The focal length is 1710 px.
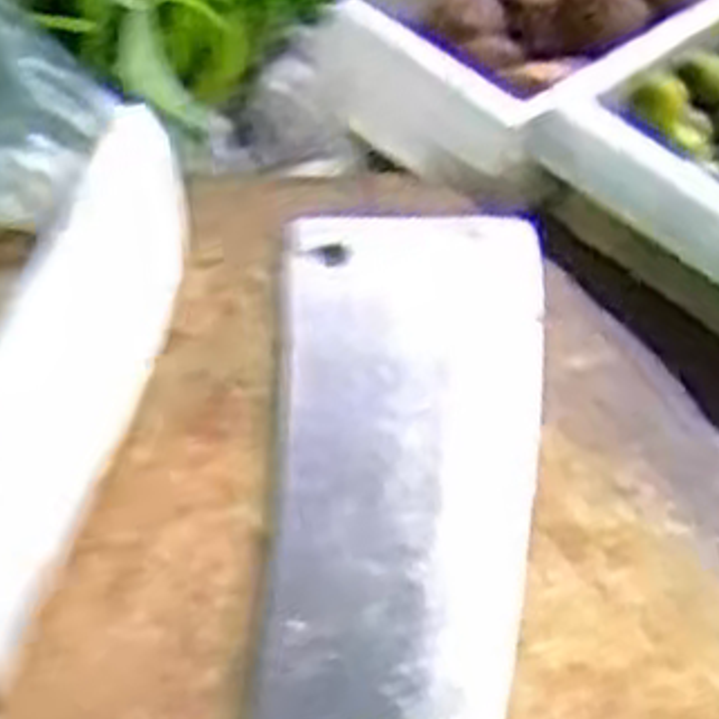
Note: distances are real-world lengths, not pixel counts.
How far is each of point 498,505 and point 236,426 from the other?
10.0 centimetres

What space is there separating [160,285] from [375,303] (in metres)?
0.106

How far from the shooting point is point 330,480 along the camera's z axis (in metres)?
0.588

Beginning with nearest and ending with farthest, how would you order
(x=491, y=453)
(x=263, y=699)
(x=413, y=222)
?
(x=263, y=699) → (x=491, y=453) → (x=413, y=222)

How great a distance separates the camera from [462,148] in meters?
0.688

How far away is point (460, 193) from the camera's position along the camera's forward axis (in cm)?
68.8

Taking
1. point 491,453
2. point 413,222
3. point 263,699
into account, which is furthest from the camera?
point 413,222

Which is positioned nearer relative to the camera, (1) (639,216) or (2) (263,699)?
(2) (263,699)

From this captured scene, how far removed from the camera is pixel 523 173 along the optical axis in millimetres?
688

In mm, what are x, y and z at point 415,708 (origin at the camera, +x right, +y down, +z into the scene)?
(18, 111, 537)

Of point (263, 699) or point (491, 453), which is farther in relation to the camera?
point (491, 453)

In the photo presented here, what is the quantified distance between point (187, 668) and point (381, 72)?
0.266m

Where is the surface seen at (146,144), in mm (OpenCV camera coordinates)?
(-68, -68, 553)

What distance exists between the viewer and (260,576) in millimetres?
574

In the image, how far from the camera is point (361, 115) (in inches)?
27.99

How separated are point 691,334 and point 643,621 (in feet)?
0.640

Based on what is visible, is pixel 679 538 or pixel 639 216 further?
pixel 639 216

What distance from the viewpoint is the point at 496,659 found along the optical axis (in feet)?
1.794

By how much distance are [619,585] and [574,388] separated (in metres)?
0.082

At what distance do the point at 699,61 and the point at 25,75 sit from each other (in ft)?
0.878

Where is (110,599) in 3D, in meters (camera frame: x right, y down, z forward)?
(-0.084, 0.081, 0.577)

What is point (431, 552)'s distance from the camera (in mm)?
567

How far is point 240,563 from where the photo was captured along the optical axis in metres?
0.580
